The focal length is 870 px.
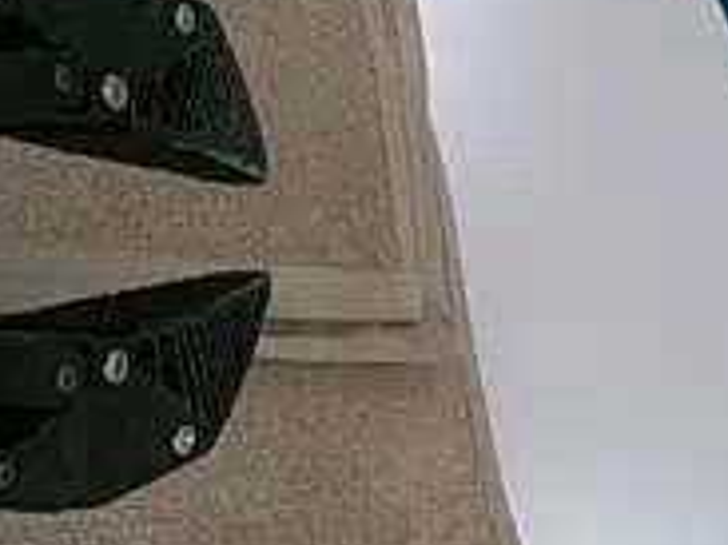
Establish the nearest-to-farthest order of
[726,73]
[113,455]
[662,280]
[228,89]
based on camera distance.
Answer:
1. [113,455]
2. [228,89]
3. [662,280]
4. [726,73]

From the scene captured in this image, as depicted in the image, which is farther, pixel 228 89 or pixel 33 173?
pixel 33 173

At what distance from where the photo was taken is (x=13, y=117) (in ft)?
0.48

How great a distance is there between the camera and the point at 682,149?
0.42m

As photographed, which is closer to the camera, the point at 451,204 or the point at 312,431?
the point at 312,431

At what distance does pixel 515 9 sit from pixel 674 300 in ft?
0.52

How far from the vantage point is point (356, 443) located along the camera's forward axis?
0.29 meters

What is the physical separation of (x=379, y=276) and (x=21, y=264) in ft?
0.35

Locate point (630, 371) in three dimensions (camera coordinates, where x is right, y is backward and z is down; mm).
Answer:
(111, -350, 42)

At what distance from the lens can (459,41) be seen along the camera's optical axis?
384 millimetres

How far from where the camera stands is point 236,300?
17.7cm

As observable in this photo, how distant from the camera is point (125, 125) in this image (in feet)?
0.53

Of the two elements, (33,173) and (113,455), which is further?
(33,173)

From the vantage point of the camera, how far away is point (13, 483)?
137mm

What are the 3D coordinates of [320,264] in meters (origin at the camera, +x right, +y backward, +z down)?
(-0.013, -0.301, -0.003)

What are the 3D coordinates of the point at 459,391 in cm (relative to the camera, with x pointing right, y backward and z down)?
(3.5, -31.0, 4.2)

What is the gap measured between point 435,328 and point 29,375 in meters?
0.19

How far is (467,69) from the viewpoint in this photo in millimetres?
379

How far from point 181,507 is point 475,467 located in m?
0.10

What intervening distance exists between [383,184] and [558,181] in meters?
0.09

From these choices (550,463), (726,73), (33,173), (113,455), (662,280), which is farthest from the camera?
(726,73)

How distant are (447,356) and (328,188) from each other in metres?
0.07

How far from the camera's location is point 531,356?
1.095ft
